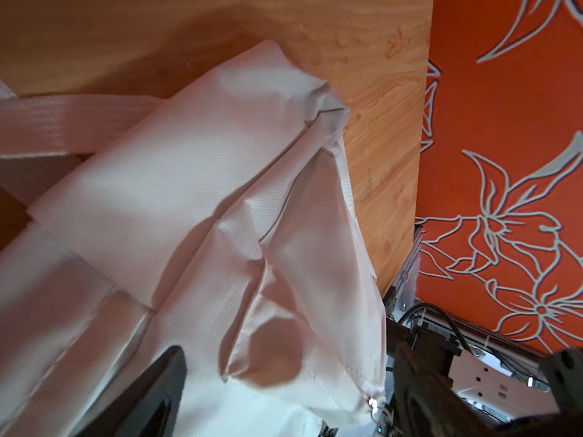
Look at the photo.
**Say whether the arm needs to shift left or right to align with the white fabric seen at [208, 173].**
Left, judging by the image.

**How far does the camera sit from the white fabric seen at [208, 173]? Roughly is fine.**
It's 14 cm away.

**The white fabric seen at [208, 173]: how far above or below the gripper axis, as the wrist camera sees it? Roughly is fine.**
Target offset 4 cm up.

